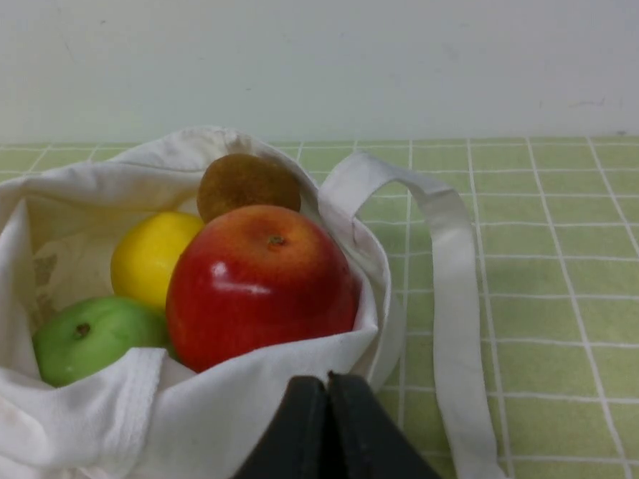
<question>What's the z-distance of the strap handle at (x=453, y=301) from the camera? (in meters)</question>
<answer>Around 0.358 m</answer>
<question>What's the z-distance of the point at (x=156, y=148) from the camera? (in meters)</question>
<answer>Around 0.363 m</answer>
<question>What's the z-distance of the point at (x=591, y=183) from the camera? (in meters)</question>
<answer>Around 0.503 m</answer>
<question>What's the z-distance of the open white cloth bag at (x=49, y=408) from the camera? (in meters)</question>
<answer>Around 0.200 m</answer>
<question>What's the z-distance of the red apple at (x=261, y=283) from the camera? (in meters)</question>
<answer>Around 0.239 m</answer>
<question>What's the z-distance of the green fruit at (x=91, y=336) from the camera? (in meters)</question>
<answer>Around 0.266 m</answer>
